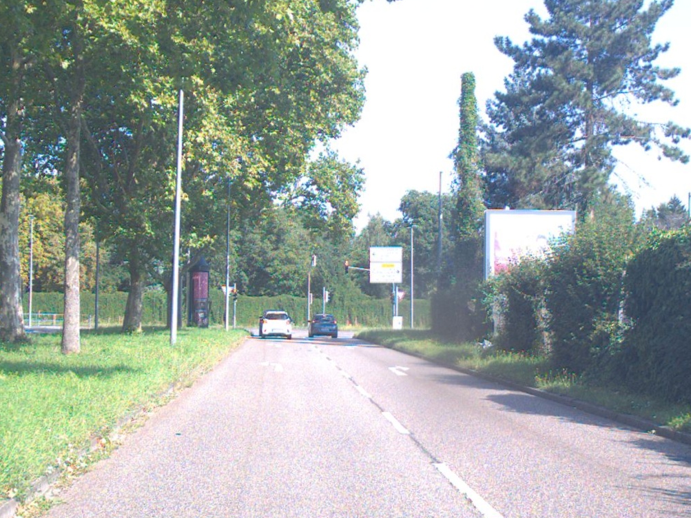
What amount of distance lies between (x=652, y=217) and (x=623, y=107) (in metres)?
29.1

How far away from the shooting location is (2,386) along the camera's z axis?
48.4ft

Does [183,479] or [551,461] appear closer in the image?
[183,479]

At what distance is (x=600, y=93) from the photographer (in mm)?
51249

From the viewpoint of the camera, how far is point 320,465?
1098cm

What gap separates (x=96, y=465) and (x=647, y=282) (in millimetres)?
10876

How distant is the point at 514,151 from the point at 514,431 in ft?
118

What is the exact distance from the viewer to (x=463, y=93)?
4860 cm

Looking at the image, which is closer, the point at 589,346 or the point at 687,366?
the point at 687,366

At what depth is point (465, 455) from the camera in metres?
12.1

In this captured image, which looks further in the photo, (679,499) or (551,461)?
(551,461)

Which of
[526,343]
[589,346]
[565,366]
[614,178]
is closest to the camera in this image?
[589,346]

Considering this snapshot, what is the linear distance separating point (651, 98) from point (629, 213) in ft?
95.4

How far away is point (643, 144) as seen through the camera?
5171cm

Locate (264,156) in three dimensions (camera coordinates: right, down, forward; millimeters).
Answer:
(-3696, -4450, 50704)

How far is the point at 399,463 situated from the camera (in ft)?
37.2

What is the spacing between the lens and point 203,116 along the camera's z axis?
3529cm

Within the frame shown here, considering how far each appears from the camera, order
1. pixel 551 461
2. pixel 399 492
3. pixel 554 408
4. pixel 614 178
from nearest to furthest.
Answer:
pixel 399 492 → pixel 551 461 → pixel 554 408 → pixel 614 178

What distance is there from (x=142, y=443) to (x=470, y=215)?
36.9 metres

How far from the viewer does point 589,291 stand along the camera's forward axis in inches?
889

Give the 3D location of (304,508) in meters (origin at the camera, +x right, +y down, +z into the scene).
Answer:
(-0.33, 1.88, 8.75)

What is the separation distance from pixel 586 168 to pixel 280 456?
3951 cm

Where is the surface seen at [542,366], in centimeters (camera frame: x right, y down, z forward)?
(468, 243, 2646)
